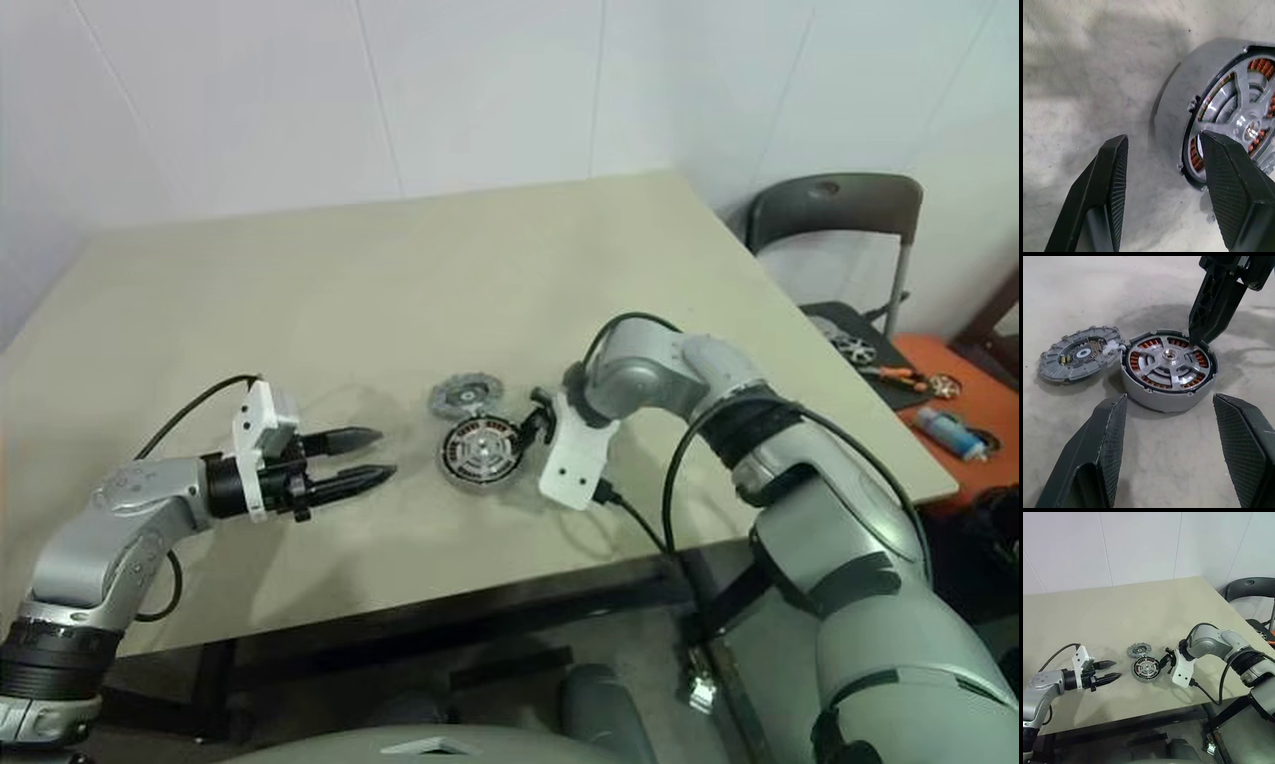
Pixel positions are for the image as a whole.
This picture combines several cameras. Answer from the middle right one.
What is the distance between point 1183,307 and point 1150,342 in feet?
0.448

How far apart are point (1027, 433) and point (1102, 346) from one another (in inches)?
3.93

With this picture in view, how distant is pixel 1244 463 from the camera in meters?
0.071

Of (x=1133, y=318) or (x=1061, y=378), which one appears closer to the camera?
(x=1061, y=378)

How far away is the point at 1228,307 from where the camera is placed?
0.187 metres

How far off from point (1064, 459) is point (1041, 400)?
0.451ft

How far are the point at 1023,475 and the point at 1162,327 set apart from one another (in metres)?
0.209

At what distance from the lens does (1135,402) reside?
0.181 m

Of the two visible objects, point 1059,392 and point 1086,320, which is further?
point 1086,320

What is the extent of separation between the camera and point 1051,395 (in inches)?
7.33

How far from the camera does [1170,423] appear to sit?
16.7cm

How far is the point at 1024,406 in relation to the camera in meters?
0.177

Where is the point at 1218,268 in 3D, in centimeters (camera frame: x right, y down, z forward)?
(5.8, -9.4, 16.9)

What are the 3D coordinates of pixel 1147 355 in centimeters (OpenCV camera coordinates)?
(-0.2, -2.4, 18.8)

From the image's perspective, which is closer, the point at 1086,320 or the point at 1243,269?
the point at 1243,269

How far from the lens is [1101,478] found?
6.3cm

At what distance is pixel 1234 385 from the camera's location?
0.198m

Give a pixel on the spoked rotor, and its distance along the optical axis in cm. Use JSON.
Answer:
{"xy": [1168, 361], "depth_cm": 18.0}
